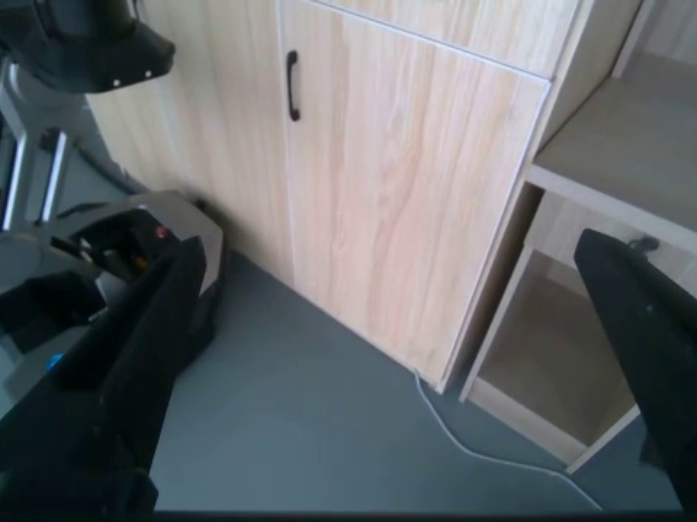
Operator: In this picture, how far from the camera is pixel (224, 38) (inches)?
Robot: 33.5 in
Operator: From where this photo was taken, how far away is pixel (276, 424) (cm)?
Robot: 105.7 cm
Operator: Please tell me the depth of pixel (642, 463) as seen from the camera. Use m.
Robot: 1.058 m
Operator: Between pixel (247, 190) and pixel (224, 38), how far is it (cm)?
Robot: 33.4 cm
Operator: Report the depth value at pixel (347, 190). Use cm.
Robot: 88.4 cm
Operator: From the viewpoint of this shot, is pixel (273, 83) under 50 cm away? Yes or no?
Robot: No
